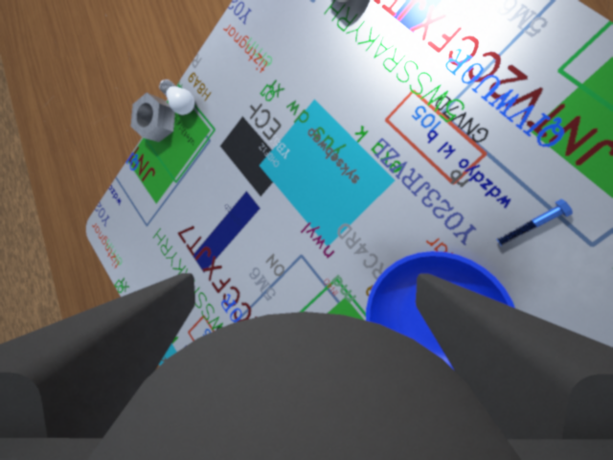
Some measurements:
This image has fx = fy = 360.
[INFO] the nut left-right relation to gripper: Left
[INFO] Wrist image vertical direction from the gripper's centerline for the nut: Up
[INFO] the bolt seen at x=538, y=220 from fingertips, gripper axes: 142 millimeters right, 22 millimeters up, 57 millimeters forward
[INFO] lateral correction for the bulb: Left
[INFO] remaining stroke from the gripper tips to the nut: 208 millimeters
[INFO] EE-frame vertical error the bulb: 115 millimeters up
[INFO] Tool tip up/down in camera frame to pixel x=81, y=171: Up
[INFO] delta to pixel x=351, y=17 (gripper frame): 36 millimeters right, 168 millimeters up, 151 millimeters forward
